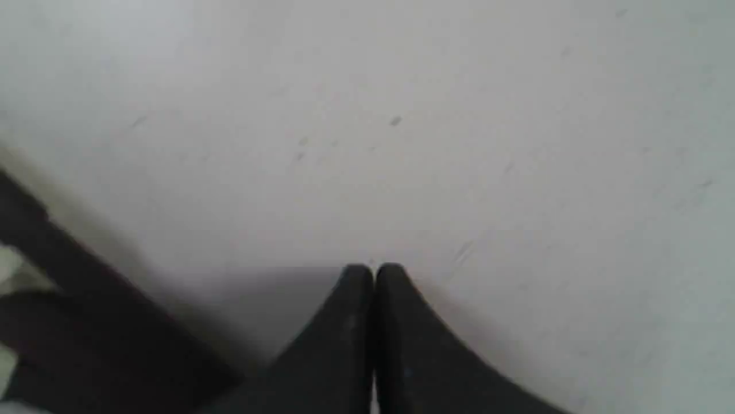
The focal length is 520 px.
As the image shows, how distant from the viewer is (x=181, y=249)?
0.430 ft

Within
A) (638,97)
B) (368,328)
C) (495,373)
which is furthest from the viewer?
(638,97)

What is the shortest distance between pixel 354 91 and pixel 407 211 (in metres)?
0.031

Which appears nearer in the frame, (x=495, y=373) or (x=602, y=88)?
(x=495, y=373)

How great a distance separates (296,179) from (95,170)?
0.053 metres

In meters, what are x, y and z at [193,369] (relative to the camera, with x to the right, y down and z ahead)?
(-0.042, 0.045, 0.122)

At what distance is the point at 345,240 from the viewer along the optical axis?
0.408 feet

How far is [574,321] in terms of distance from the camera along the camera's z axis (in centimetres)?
11.6

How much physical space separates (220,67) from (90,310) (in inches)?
2.59

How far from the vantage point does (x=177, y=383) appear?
4.80 inches

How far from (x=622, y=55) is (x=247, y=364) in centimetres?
11.3

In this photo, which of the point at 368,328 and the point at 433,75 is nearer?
the point at 368,328

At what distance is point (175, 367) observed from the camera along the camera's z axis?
0.400 feet

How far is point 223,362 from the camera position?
12.4 centimetres

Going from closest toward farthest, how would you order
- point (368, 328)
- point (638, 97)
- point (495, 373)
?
point (495, 373) < point (368, 328) < point (638, 97)

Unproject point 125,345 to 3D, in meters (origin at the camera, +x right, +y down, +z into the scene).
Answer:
(-0.058, 0.039, 0.123)

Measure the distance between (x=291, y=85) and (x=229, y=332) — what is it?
0.204ft

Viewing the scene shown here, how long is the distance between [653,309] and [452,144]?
56mm

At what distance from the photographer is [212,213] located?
0.425ft

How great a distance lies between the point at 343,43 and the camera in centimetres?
12.2

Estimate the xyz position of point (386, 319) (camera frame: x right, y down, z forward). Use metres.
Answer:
(0.003, 0.024, 0.090)

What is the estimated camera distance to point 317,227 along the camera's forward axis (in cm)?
12.6
